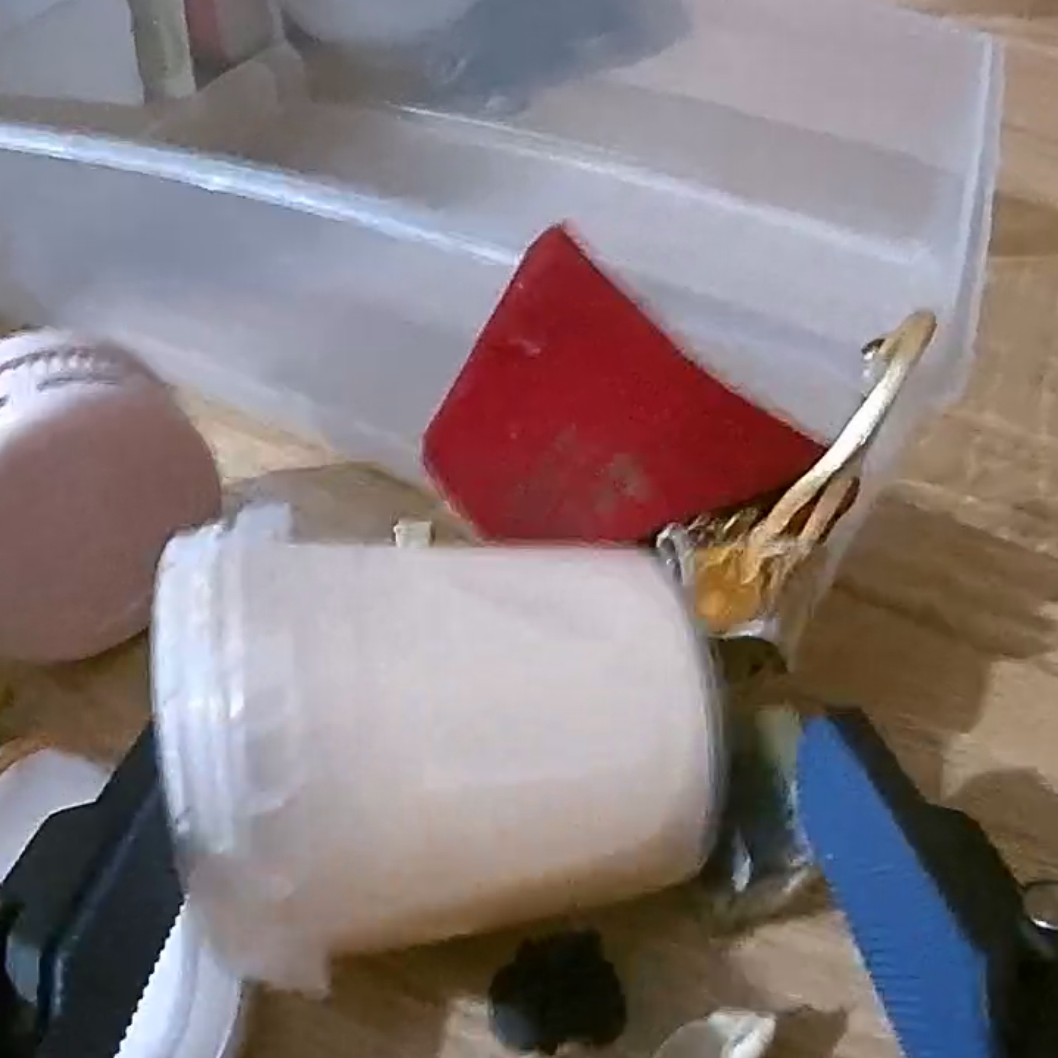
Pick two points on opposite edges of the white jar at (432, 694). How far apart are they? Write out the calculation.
Physical span ≈ 5.0 cm
Opposite edges: (406, 547), (474, 930)
Span in the image = √((474 − 406)² + (930 − 547)²) = 389 px
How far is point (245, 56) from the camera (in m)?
0.30
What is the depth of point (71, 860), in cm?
7.4
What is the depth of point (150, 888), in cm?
8.4
